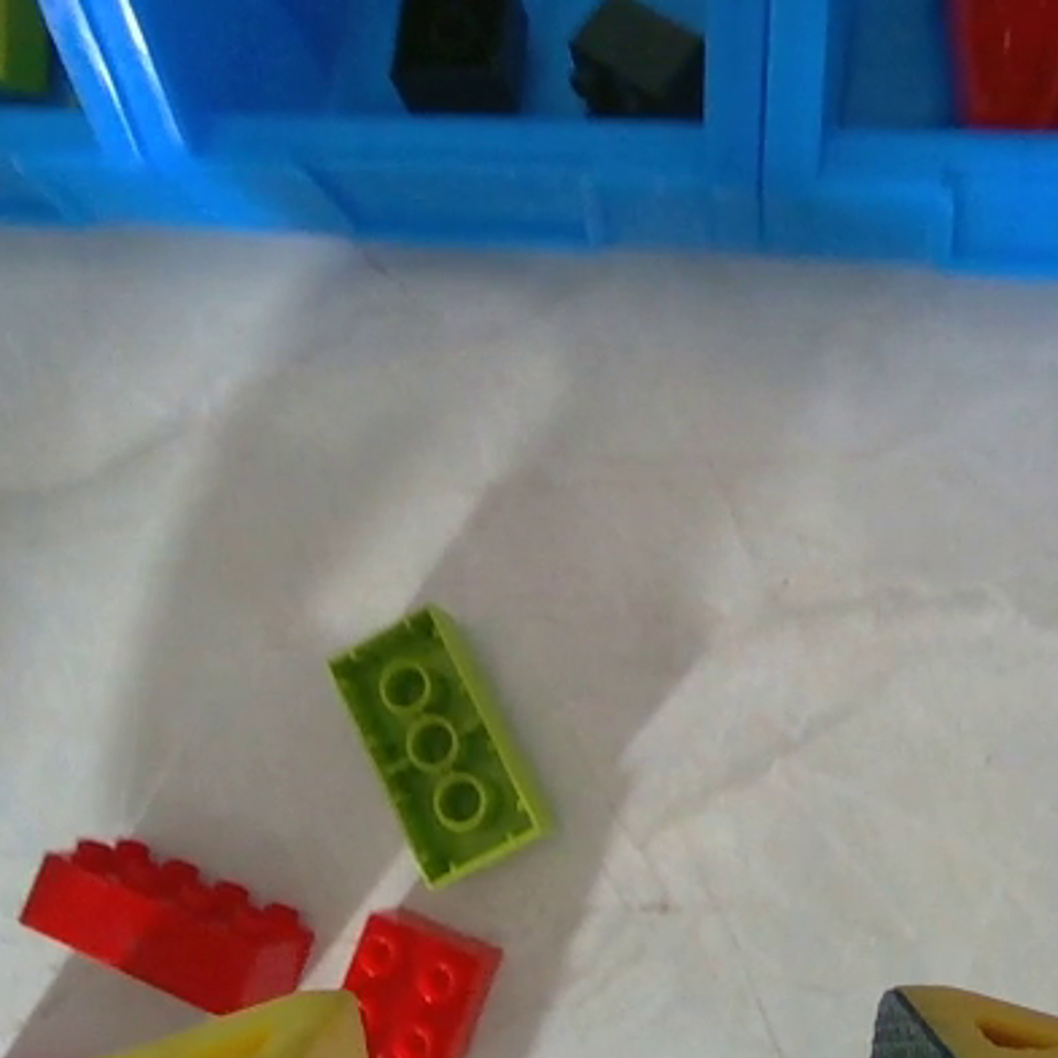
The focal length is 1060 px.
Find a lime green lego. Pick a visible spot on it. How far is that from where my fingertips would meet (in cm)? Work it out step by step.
Where the fingertips would meet: pixel (620, 1048), depth ≈ 9.3 cm
Lime green lego: pixel (450, 768), depth ≈ 26.2 cm
Forward = object depth - fingertip depth = 26.2 - 9.3 = 16.9 cm
Right of the fingertips ≈ -3.9 cm
Down from the fingertips ≈ -0.6 cm
Distance = sqrt(forward^2 + right^2 + down^2) = sqrt(16.9^2 + (-3.9)^2 + (-0.6)^2) = 17.4 cm
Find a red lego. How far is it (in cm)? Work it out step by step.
Position in the image: (189, 935)
Edge pixels: (40, 868), (297, 980)
Span in pixels = sqrt((297 - 40)^2 + (980 - 868)^2) = 280 px
True span ≈ 7.0 cm
Depth = focal length * true span / span in pixels = 1060 * 7.0 / 280 = 26.5 cm
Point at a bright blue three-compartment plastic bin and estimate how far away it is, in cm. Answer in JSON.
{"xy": [224, 114], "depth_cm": 26.2}
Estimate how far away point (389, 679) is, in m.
0.266
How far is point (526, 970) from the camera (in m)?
0.270
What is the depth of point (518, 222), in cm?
26.9
